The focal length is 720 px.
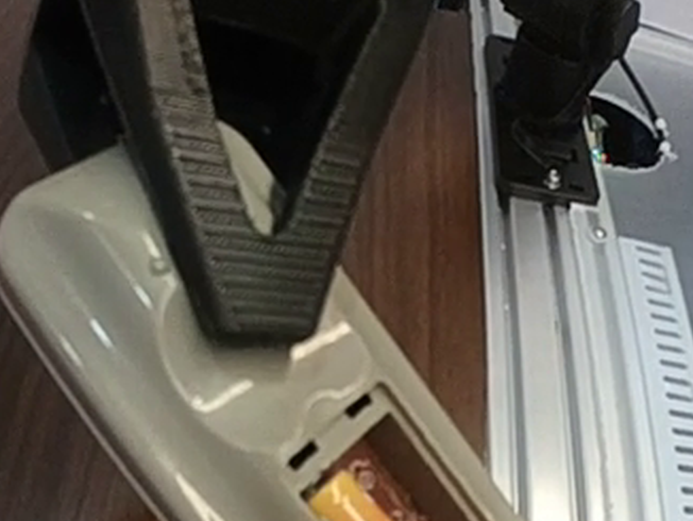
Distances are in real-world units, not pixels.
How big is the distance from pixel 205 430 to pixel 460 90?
1.541 ft

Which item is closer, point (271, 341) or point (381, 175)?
point (271, 341)

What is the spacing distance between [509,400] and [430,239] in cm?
11.2

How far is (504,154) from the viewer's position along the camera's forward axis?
459 millimetres

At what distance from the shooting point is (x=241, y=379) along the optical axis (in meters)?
0.097

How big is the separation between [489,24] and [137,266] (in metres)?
0.577

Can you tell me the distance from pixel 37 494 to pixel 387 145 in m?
0.302

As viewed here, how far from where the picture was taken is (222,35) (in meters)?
0.128

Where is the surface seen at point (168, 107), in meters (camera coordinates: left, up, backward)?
(0.025, 0.022, -0.097)

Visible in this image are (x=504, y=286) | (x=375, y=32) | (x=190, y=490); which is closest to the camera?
(x=190, y=490)

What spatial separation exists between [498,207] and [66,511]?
0.302m

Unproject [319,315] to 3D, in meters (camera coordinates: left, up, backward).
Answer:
(0.004, -0.008, -0.101)

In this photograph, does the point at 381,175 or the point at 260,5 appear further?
the point at 381,175

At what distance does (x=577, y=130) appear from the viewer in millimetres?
489

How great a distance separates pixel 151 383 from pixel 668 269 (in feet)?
1.314

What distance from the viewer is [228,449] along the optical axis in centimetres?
9.3

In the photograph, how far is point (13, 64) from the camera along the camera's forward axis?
497 millimetres

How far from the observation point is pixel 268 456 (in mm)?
95

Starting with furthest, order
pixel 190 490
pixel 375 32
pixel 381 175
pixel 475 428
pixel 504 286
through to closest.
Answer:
1. pixel 381 175
2. pixel 504 286
3. pixel 475 428
4. pixel 375 32
5. pixel 190 490

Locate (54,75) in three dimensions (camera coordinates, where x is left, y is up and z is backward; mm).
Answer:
(55, 36, -126)

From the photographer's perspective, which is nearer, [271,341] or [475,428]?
[271,341]

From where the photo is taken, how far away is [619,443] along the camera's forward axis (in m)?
0.328

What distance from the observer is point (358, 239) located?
40.5cm
